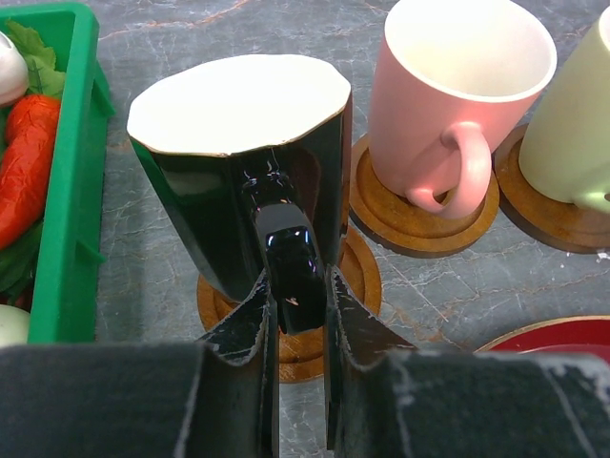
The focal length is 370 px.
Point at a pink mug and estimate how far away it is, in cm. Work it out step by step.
Pixel: (448, 105)
Edge pixels: (379, 56), (510, 129)
Apparent size = sqrt((510 - 379)**2 + (129 - 56)**2) = 150 px
Actual size ~ 7.3 cm
Depth = focal length * actual size / apparent size = 370 * 7.3 / 150 = 18.0 cm
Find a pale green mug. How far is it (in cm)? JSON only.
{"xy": [572, 124], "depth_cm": 20.8}
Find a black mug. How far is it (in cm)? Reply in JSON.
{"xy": [238, 172], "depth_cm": 11.5}
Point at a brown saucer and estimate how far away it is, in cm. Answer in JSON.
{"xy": [360, 277], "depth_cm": 22.6}
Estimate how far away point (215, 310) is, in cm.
21.3
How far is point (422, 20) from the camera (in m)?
0.197
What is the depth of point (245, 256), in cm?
13.8
